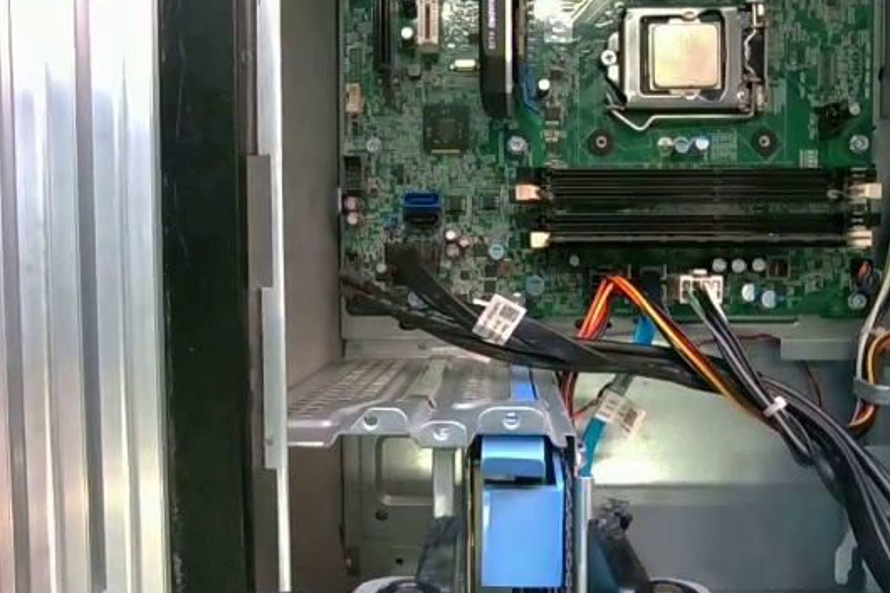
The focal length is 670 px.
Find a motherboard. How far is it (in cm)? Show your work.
Pixel: (610, 71)
Endpoints: (345, 96), (872, 96)
Apparent span = 872 − 345 = 527 px
Real span ≈ 24.4 cm
Distance = focal length × real span ÷ apparent span = 670 × 24.4 ÷ 527 = 31.0 cm
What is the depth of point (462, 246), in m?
0.304
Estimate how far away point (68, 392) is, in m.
0.336
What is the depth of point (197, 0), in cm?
15.2
